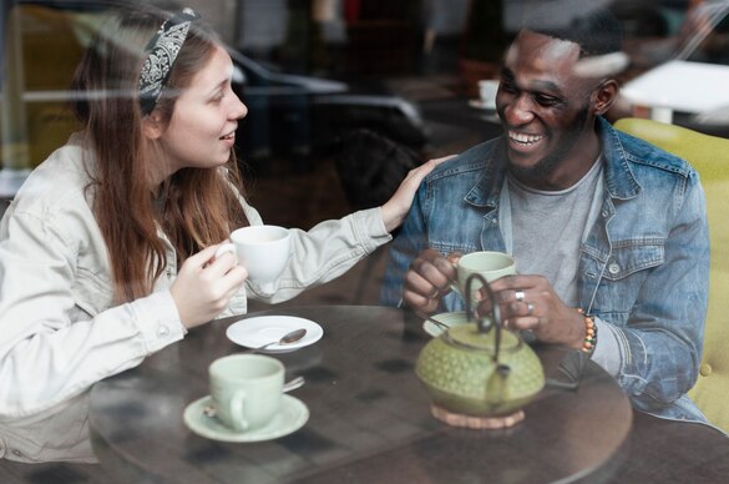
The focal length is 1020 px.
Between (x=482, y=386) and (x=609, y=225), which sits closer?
(x=482, y=386)

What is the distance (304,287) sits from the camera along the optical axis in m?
2.23

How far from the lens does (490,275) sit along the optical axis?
66.1 inches

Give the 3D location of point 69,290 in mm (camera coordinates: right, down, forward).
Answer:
(-509, 83, 1755)

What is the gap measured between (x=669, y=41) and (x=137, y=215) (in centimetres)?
155

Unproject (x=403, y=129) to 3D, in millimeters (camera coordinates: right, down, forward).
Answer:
(112, -326, 2945)

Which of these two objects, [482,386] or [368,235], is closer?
[482,386]

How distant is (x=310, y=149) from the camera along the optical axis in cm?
349

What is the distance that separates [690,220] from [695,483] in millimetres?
547

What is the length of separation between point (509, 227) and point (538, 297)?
293 millimetres

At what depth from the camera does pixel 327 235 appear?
2.26 meters

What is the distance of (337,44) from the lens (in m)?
4.83

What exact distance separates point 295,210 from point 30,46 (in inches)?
58.6

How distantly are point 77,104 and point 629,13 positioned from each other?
4.51 ft

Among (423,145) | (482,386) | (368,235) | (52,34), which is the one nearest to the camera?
(482,386)

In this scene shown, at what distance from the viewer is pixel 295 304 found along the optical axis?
6.88 ft

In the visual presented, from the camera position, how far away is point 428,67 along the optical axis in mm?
3751

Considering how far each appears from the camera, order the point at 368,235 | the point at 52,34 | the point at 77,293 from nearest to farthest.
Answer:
the point at 77,293
the point at 368,235
the point at 52,34

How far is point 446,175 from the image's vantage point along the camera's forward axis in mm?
2205

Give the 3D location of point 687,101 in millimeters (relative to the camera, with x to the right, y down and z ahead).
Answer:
(825, -359, 2608)

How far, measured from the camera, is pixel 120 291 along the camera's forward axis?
6.26 ft

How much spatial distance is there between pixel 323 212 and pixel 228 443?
1.24 meters
